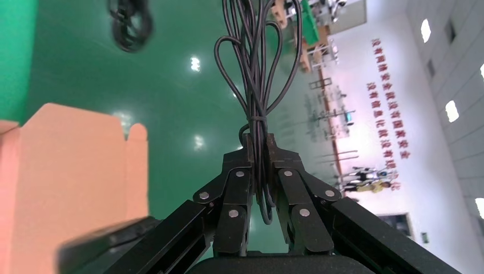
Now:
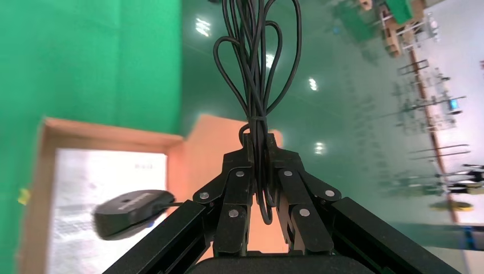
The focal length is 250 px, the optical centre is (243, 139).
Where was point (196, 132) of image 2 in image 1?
[37, 119]
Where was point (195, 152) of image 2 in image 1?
[33, 140]
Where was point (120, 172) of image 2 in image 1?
out of view
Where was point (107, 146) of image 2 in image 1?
out of view
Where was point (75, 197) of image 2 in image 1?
out of view
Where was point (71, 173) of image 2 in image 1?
out of view
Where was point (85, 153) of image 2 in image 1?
out of view
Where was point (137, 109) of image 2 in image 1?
out of view
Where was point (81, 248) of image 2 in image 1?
out of view
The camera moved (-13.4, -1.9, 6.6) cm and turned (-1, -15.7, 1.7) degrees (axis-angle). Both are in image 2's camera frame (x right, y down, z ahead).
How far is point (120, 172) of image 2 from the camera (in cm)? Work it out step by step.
In image 1: out of view, so can't triangulate
Depth ≈ 35.9 cm
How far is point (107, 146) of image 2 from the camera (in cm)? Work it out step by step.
In image 1: out of view, so can't triangulate
Depth ≈ 35.6 cm
